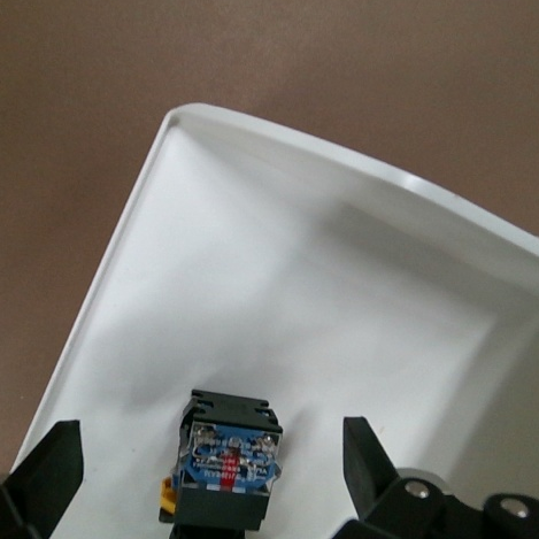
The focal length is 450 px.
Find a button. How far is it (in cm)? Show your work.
Position in the image: (229, 463)
Edge pixels: (177, 456), (280, 472)
Size in pixels = sqrt((280 - 177)**2 + (472 - 456)**2) = 104 px
Actual size ~ 4.1 cm
Depth = focal length * actual size / size in pixels = 450 * 4.1 / 104 = 17.7 cm
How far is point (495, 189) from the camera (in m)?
0.271
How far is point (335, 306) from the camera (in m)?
0.190
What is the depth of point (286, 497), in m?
0.199
